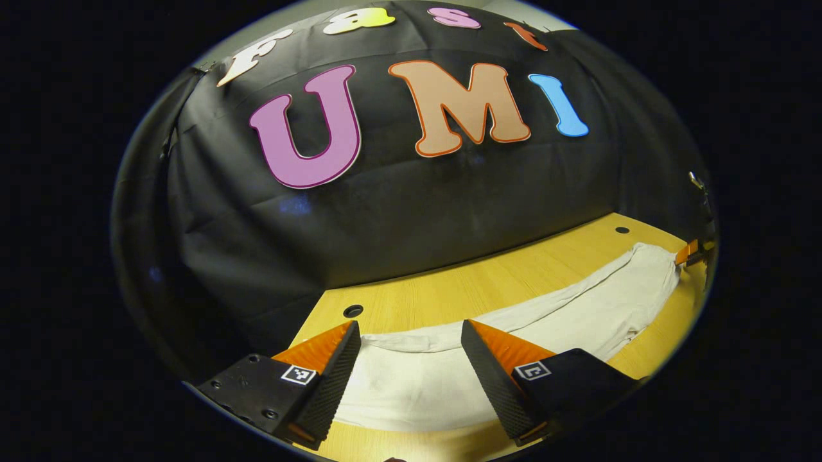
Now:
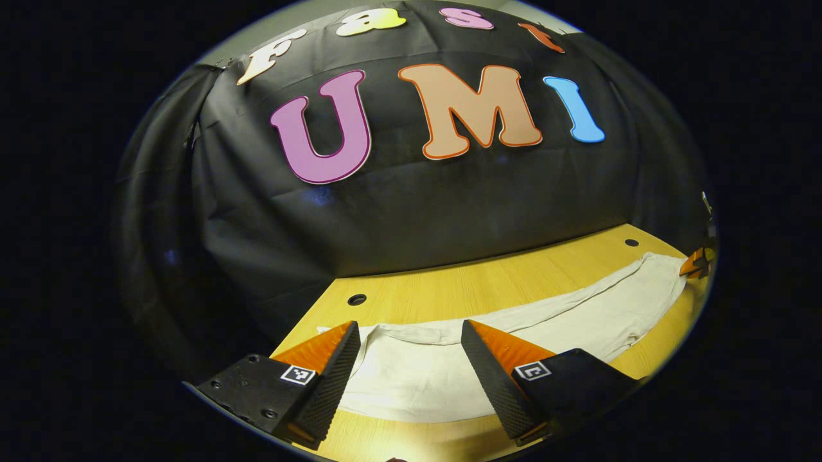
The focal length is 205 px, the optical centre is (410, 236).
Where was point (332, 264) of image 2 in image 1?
[321, 274]
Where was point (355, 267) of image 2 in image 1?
[346, 276]
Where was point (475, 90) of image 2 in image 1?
[465, 86]
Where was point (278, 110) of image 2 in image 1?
[258, 110]
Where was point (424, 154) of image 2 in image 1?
[417, 152]
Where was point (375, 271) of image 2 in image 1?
[367, 279]
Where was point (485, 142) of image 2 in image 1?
[477, 139]
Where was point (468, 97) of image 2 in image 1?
[459, 93]
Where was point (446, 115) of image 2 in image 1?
[438, 112]
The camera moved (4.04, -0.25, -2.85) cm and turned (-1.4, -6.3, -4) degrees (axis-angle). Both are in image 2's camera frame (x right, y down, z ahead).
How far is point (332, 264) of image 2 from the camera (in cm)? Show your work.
Same point in image 1: (321, 274)
Lens distortion: too large to triangulate
Estimated depth ≈ 58.4 cm
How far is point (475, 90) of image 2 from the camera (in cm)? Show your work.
Same point in image 1: (465, 86)
Lens distortion: too large to triangulate
Estimated depth ≈ 35.4 cm
